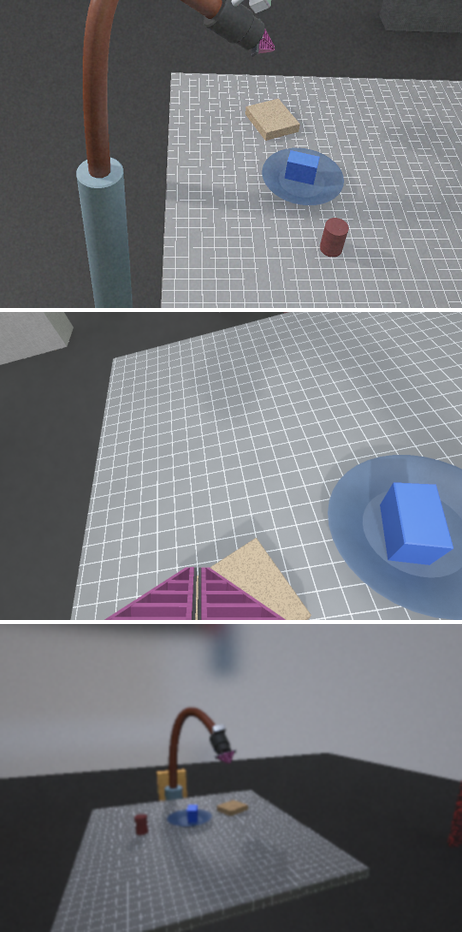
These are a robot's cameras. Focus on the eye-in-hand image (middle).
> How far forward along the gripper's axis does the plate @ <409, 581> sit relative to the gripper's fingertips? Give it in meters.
About 0.113 meters
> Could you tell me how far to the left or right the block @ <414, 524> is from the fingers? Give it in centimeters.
Right 18.2 centimeters
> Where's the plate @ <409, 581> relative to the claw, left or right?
Right
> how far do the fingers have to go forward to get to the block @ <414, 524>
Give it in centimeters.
About 11.5 centimeters
